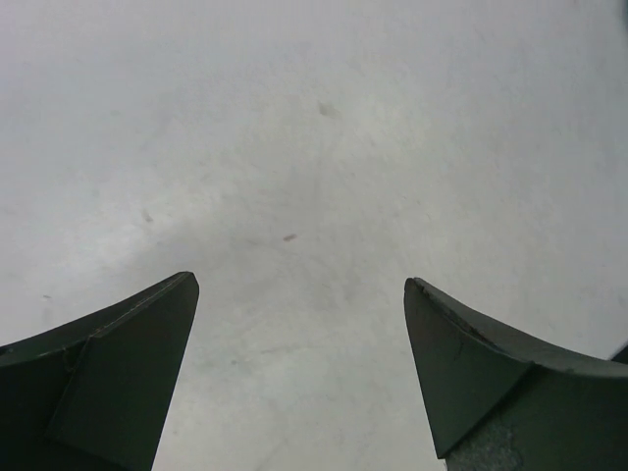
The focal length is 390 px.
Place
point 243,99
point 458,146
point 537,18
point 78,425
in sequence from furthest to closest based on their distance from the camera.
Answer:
point 537,18
point 458,146
point 243,99
point 78,425

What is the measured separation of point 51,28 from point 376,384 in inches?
16.66

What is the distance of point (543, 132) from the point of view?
46.7 cm

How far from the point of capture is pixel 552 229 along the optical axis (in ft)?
1.558

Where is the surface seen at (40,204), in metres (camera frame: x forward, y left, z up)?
(0.295, 0.210, 0.027)

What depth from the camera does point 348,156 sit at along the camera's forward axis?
381mm

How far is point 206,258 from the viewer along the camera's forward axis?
0.337 metres

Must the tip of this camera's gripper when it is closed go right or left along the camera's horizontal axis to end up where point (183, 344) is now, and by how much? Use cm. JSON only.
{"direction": "left", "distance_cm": 4.1}

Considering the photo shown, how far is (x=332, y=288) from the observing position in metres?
0.378

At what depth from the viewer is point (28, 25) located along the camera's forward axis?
291 mm

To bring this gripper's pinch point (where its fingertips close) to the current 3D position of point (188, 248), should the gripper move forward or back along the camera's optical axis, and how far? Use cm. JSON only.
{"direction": "forward", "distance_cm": 18.3}

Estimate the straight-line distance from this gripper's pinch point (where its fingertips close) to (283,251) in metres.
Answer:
0.212

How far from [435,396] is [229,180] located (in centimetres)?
27.4

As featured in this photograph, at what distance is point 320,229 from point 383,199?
0.246 ft

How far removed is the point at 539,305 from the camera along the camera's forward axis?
46.9cm

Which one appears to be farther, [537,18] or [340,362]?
[537,18]

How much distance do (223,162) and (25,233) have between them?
16.3 centimetres

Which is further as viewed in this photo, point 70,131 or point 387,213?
point 387,213

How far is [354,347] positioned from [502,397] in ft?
1.066

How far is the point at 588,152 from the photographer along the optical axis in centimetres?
49.4

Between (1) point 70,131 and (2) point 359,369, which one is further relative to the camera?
(2) point 359,369

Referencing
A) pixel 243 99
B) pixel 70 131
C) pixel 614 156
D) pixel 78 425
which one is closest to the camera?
pixel 78 425

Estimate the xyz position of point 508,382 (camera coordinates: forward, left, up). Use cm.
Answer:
(6.9, -3.6, -2.6)

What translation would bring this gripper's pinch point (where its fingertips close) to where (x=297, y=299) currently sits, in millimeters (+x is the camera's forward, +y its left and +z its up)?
(217, 8, -39)

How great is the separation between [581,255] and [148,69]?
0.539m

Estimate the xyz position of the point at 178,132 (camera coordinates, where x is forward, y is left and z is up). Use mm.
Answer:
(328, 114, 91)

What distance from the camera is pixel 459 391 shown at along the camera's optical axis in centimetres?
9.3
